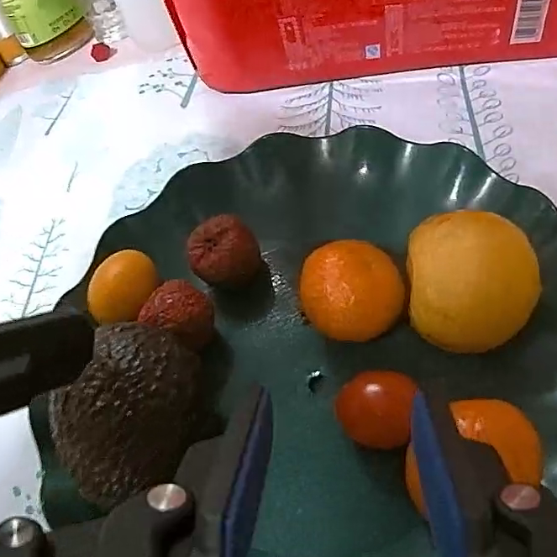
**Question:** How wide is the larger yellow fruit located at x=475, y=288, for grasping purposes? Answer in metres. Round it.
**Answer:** 0.05 m

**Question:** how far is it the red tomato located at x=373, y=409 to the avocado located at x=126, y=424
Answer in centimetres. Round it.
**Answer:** 8 cm

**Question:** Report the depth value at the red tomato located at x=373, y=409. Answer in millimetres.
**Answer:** 169 mm

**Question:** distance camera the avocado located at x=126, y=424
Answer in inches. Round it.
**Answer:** 6 in

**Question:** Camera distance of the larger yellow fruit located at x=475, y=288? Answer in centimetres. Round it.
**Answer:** 17 cm

